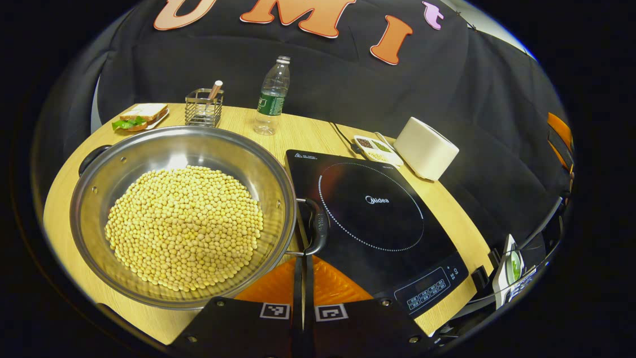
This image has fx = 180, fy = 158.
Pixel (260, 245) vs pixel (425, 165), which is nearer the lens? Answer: pixel (260, 245)
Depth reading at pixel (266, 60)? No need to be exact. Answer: 499 millimetres
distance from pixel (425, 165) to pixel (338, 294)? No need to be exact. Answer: 534 millimetres
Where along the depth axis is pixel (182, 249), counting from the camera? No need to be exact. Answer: 137 millimetres
